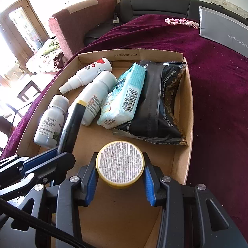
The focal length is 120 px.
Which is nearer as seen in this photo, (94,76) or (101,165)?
(101,165)

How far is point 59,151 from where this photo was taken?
0.110m

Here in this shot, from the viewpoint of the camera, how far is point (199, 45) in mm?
211

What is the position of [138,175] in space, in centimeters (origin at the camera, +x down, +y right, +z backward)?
(3.9, 1.1, -8.8)

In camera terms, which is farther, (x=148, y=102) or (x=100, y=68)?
(x=100, y=68)

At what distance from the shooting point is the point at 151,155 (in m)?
0.127

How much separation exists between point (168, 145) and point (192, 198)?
7.2 cm

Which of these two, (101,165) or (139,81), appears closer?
(101,165)

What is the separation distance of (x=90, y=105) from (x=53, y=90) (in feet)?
0.302

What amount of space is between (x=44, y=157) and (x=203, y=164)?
174 millimetres

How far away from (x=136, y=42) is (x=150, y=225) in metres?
0.342

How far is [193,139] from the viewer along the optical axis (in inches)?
5.07

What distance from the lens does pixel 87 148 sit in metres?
0.143

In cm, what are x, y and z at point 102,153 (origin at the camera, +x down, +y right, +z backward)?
(2.5, -1.8, -10.0)

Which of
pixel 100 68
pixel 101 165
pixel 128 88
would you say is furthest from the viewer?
pixel 100 68

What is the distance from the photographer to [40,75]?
1.780 m

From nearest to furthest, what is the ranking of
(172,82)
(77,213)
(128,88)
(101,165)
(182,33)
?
(77,213), (101,165), (128,88), (172,82), (182,33)

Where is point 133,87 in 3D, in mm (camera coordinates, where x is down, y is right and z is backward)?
(-36, 10, -117)

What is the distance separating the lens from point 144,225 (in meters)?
0.091

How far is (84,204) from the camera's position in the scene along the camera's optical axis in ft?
0.202

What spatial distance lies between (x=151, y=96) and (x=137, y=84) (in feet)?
0.064

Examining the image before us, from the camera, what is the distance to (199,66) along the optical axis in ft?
0.600

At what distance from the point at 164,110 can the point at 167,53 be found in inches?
4.20
